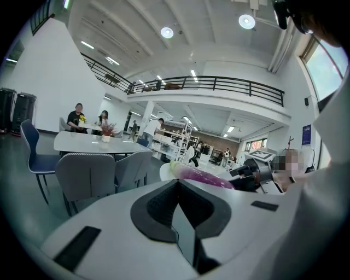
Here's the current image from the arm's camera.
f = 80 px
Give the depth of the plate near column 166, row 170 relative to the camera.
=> about 0.7 feet
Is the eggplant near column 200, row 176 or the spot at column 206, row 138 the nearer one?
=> the eggplant near column 200, row 176
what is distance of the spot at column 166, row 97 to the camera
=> about 10.7 feet
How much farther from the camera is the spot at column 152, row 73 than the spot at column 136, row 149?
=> about 17.0 feet
